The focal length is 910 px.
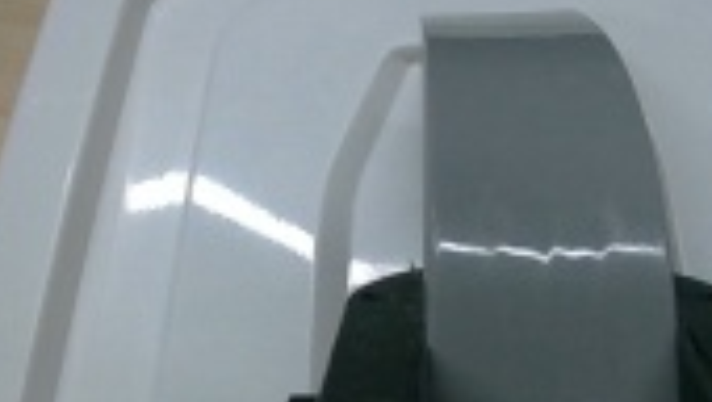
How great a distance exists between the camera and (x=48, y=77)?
0.611 ft

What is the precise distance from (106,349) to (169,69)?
2.29 inches

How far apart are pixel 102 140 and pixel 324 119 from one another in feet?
0.141

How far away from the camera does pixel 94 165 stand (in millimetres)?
175

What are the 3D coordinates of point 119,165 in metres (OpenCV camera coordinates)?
(-0.044, -0.006, 0.178)

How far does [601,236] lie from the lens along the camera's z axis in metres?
0.085

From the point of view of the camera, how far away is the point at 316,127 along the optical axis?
0.167 metres

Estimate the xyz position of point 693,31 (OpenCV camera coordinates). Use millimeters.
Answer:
(60, -30, 159)

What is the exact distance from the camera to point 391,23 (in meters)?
0.174

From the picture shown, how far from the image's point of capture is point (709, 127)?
0.479 feet

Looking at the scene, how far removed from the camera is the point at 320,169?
162 mm

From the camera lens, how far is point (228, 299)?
0.153m

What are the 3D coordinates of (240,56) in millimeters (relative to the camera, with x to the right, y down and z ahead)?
(-21, -27, 181)

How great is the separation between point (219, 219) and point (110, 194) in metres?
0.024

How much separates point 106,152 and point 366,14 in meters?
0.055

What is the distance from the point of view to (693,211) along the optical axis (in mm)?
134

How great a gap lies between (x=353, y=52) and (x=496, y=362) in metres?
0.102
